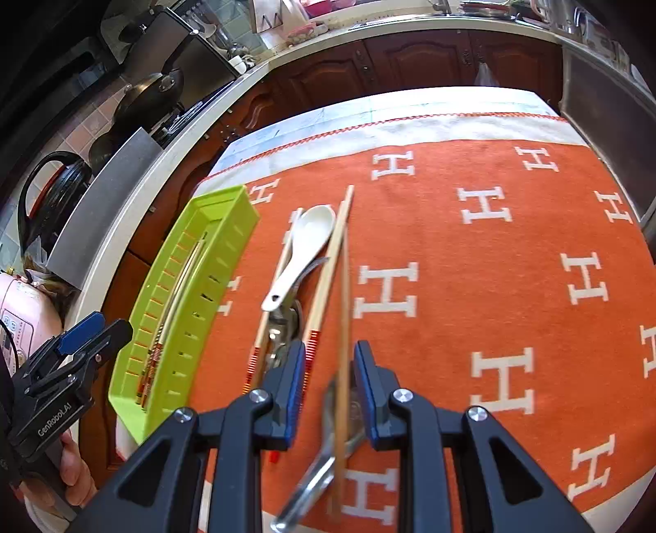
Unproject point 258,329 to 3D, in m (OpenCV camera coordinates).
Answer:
(-0.062, 0.042, 0.214)

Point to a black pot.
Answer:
[53, 193]

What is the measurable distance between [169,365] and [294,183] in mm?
248

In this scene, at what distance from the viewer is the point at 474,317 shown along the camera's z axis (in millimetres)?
150

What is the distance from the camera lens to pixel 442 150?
23.1cm

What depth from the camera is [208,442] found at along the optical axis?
0.212ft

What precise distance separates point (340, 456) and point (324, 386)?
54mm

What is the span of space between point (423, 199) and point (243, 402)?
0.702ft

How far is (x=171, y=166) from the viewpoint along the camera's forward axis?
0.394m

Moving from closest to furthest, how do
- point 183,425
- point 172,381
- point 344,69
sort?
point 183,425 → point 172,381 → point 344,69

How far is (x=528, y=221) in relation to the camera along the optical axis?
160 millimetres

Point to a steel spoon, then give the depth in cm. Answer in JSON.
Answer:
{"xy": [324, 472], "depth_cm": 12.2}

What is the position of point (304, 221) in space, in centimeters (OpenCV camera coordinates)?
(-2.3, -6.0, 24.1)

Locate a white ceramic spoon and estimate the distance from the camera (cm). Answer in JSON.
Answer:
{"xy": [304, 246], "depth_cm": 22.5}

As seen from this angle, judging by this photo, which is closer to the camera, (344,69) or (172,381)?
(172,381)

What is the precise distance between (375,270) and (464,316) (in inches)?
3.07

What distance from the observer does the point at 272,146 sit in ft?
1.268

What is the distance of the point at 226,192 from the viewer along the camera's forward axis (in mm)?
273

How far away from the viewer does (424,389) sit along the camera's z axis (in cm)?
14.3

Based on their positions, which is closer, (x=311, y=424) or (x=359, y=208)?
(x=311, y=424)

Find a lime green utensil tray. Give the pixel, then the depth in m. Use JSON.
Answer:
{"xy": [230, 213], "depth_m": 0.241}
